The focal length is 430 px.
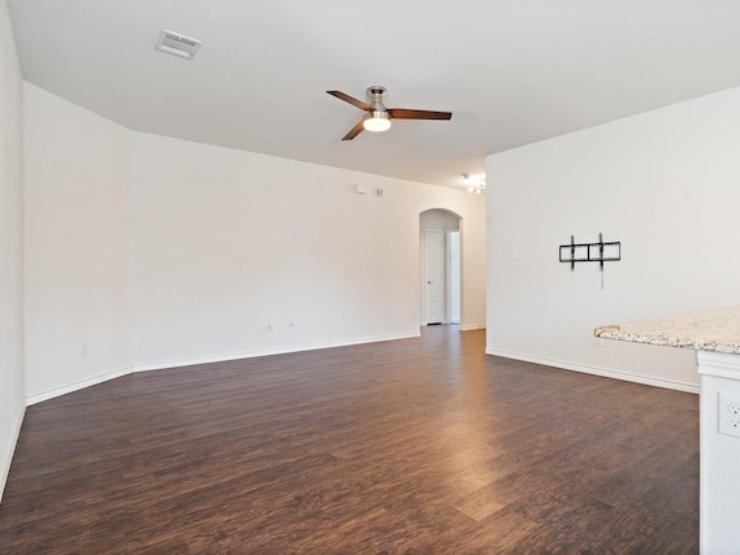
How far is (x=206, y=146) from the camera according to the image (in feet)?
17.7

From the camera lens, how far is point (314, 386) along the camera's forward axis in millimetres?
4213

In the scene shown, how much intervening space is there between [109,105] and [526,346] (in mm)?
5147

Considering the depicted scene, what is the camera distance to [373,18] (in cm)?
269

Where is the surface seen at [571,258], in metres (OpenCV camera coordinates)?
(2.27, -0.22, 4.78)

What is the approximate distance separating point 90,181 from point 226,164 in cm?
157

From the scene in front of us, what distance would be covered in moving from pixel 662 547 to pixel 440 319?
26.3ft

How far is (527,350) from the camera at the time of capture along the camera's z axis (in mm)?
5239

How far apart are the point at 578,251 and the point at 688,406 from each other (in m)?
1.90

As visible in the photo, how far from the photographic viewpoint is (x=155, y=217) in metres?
5.07

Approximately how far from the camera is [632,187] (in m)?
4.23

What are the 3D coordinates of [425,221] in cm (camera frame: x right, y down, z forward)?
(125, -124, 954)

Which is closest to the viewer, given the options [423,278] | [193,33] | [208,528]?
[208,528]

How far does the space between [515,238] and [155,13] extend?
168 inches

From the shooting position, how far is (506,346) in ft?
18.0

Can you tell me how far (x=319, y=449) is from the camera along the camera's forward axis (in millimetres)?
2698

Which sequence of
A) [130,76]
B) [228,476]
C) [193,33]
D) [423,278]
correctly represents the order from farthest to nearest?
[423,278]
[130,76]
[193,33]
[228,476]

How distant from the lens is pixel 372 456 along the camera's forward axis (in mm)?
2565

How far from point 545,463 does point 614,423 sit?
3.21 ft

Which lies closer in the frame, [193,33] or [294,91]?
[193,33]

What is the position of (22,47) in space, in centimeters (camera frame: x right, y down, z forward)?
(-244, -162, 314)

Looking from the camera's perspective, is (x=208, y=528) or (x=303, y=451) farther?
(x=303, y=451)

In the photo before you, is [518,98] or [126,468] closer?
[126,468]
